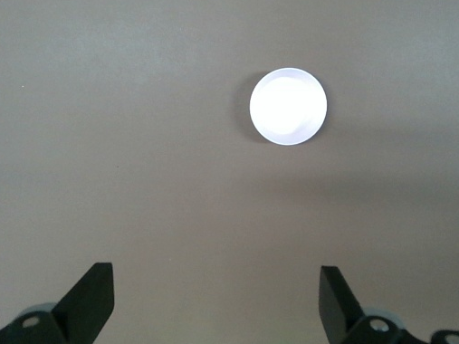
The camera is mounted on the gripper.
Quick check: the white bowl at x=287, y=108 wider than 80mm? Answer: yes
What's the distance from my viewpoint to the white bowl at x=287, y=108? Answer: 581mm.
